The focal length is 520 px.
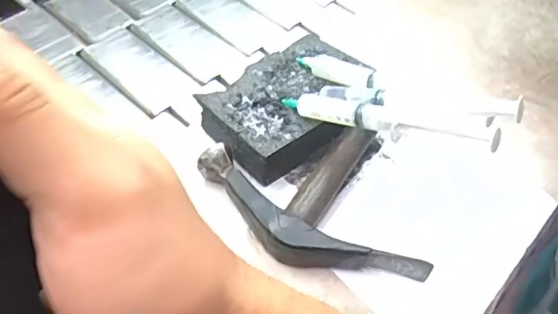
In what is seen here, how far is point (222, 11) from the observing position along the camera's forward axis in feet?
1.994

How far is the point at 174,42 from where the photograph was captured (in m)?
0.564

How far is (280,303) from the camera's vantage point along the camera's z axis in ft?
0.561

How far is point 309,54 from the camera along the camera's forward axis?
432mm

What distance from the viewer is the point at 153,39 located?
56.7cm

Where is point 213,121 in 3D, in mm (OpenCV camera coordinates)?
(-49, -27, 391)

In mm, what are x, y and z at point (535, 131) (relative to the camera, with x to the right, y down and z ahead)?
(220, -22, 450)

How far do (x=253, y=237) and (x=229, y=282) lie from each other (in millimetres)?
206

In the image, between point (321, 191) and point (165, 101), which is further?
point (165, 101)

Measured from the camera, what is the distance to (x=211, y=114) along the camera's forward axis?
0.389 meters

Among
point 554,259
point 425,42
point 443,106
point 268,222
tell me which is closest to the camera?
point 268,222

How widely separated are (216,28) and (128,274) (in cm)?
49.4

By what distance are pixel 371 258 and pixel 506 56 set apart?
0.900ft

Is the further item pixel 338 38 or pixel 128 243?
pixel 338 38

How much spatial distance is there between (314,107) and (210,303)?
9.80 inches

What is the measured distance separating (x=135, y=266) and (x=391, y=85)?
1.380 feet

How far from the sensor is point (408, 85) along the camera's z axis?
50.4 centimetres

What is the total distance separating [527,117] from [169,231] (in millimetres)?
405

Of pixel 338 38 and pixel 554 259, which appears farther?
pixel 554 259

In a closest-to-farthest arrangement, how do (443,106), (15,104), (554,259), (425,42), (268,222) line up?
1. (15,104)
2. (268,222)
3. (443,106)
4. (425,42)
5. (554,259)

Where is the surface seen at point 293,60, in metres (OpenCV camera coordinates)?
(0.011, -0.079, 0.429)

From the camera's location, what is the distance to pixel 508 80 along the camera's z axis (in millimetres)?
475

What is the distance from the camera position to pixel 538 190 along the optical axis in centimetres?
42.2
